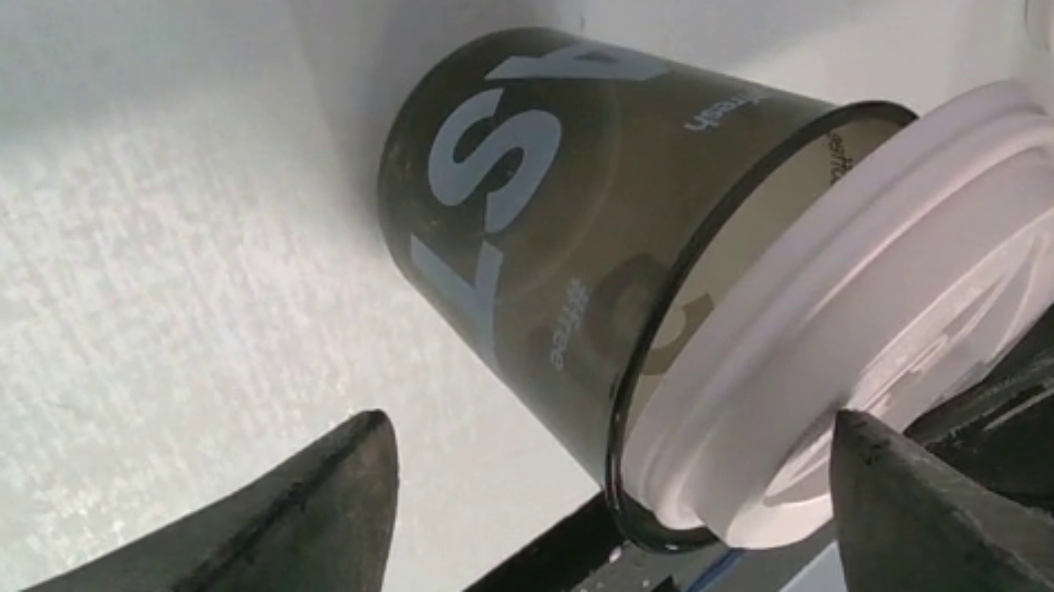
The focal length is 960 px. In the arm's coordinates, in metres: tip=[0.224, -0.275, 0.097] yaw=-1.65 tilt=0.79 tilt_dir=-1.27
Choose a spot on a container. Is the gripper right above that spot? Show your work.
Container: pixel (724, 255)
Going straight down, the gripper lands at: (611, 428)
Offset right in the picture ≈ 0.016 m
Offset up in the picture ≈ 0.028 m
Picture right, in the arm's axes = (cos(yaw), sin(yaw)) = (cos(-1.65), sin(-1.65)) = (-0.079, -0.997)
Picture up, in the arm's axes = (-sin(yaw), cos(yaw)) = (0.997, -0.079)
Move = offset right * picture right + offset up * picture up = 0.016 * (-0.079, -0.997) + 0.028 * (0.997, -0.079) = (0.027, -0.018) m
Goal = tip + move = (0.224, -0.275) + (0.027, -0.018) = (0.251, -0.293) m
Length of the move = sqrt(0.027^2 + (-0.018)^2) = 0.032 m
Lined up (within 0.02 m)? 0.032 >= 0.02, so no
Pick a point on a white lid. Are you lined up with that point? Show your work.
White lid: pixel (876, 311)
Going straight down, the gripper lands at: (611, 428)
Offset right in the picture ≈ 0.019 m
Offset up in the picture ≈ 0.029 m
Picture right, in the arm's axes = (cos(yaw), sin(yaw)) = (cos(-1.65), sin(-1.65)) = (-0.079, -0.997)
Picture up, in the arm's axes = (-sin(yaw), cos(yaw)) = (0.997, -0.079)
Move = offset right * picture right + offset up * picture up = 0.019 * (-0.079, -0.997) + 0.029 * (0.997, -0.079) = (0.027, -0.021) m
Goal = tip + move = (0.224, -0.275) + (0.027, -0.021) = (0.251, -0.296) m
Length of the move = sqrt(0.027^2 + (-0.021)^2) = 0.034 m
Lined up (within 0.02 m)? 0.034 >= 0.02, so no
